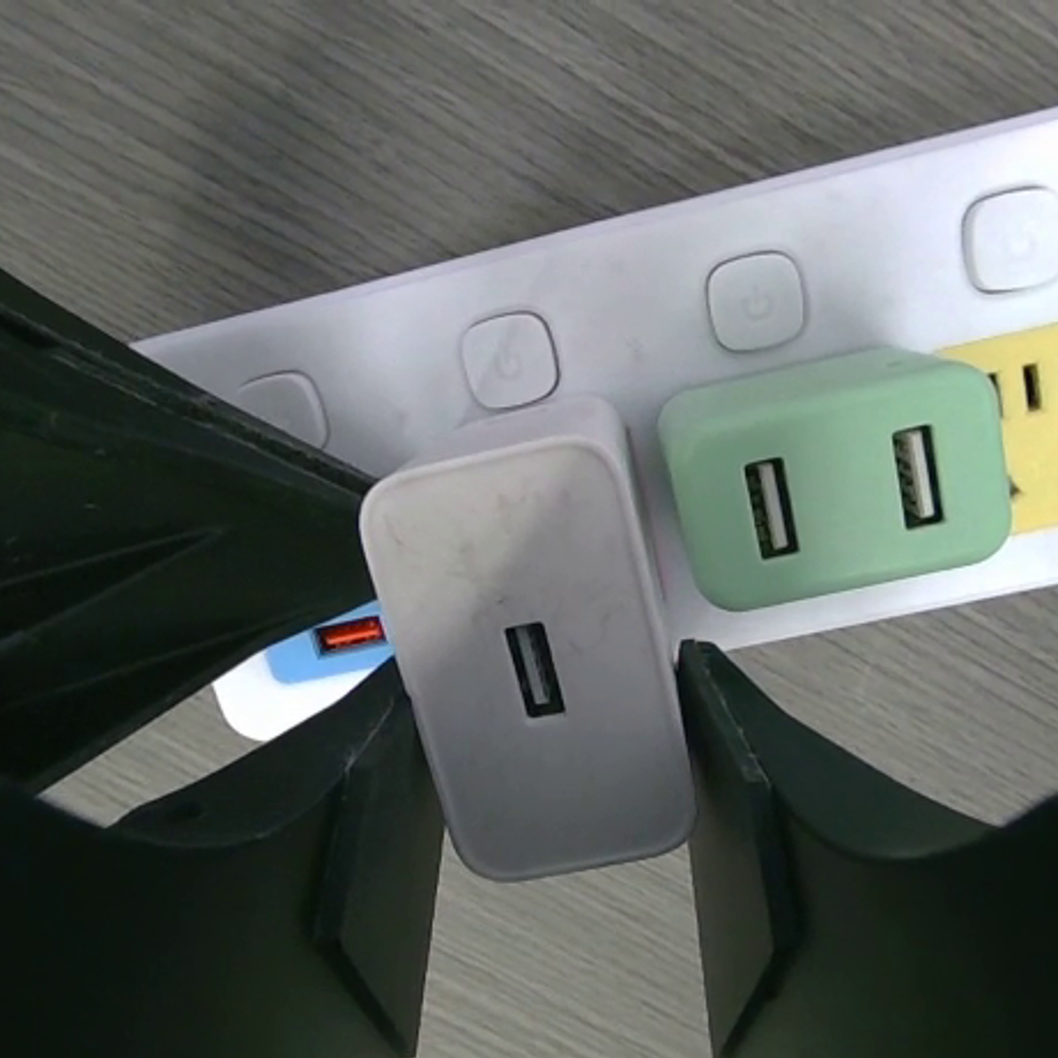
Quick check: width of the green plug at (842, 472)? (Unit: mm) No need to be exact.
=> 44
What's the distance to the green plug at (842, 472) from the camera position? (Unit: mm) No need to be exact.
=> 124
